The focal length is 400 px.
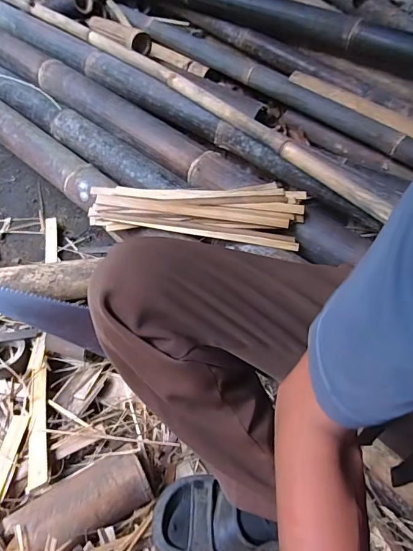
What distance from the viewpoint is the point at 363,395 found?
0.243 meters

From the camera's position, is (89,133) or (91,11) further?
(91,11)

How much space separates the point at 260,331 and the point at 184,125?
708mm

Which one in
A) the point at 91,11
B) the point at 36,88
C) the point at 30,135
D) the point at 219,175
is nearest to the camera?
the point at 219,175

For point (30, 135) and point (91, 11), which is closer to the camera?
point (30, 135)

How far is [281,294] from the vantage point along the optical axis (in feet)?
1.306

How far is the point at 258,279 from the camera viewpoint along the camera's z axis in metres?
0.397

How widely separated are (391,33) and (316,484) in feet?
3.353

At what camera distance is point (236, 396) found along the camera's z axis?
1.364 ft

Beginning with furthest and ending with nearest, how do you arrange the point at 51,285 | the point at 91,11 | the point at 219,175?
the point at 91,11 > the point at 219,175 > the point at 51,285

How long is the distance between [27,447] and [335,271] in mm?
515

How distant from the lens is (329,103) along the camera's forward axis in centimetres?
97.8

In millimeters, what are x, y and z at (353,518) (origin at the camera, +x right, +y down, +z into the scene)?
(98, 162, 261)

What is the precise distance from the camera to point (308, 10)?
3.382 ft

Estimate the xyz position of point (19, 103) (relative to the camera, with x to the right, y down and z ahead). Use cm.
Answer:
(-45.4, -41.8, 96.7)

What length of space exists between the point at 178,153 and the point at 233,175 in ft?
0.431

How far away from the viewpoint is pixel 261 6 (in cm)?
109.9

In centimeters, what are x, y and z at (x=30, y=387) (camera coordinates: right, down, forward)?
(-29.7, 18.9, 66.7)

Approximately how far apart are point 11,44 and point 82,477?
114.1 cm

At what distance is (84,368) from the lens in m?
0.692

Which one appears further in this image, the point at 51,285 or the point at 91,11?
the point at 91,11

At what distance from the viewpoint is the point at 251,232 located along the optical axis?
0.709 metres

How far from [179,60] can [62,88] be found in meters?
0.419
